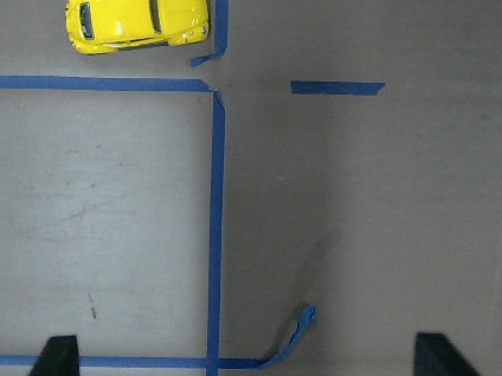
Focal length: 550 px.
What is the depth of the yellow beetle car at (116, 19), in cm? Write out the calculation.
True size ≈ 10.4 cm
Edges: (66, 27), (206, 7)
Apparent size = √((206 − 66)² + (27 − 7)²) = 141 px
Distance = focal length × true size ÷ apparent size = 550 × 10.4 ÷ 141 = 40.6 cm
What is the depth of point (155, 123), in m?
0.439
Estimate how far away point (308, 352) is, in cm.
47.3
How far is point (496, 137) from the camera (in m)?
0.441
